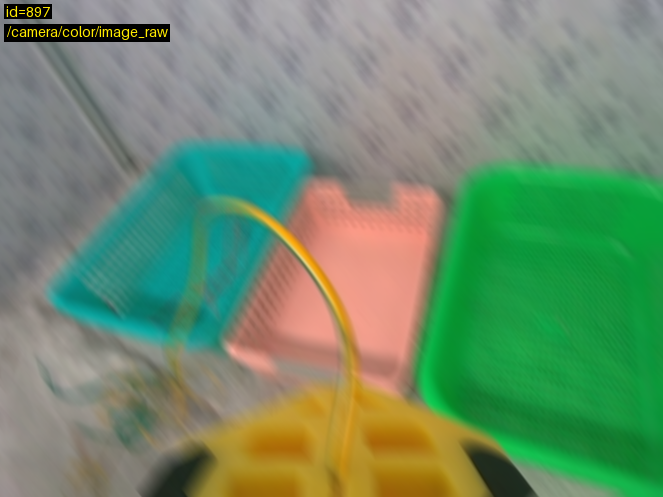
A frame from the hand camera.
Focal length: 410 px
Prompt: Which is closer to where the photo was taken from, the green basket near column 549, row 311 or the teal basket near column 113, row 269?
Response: the green basket

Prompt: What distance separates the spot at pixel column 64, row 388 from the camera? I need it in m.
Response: ~0.56 m

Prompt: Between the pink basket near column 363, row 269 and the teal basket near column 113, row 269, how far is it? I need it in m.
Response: ~0.37 m

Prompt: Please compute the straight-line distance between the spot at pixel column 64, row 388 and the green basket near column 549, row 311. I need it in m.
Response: ~0.66 m

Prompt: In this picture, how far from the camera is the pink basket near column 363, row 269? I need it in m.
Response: ~0.60 m

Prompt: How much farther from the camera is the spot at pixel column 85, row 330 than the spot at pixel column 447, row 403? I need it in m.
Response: ~0.24 m

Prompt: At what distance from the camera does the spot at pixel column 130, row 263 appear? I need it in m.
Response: ~0.63 m

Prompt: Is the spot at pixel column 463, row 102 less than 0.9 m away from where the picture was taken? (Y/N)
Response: Y

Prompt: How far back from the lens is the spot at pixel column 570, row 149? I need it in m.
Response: ~0.52 m

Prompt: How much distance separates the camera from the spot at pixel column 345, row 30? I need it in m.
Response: ~0.52 m

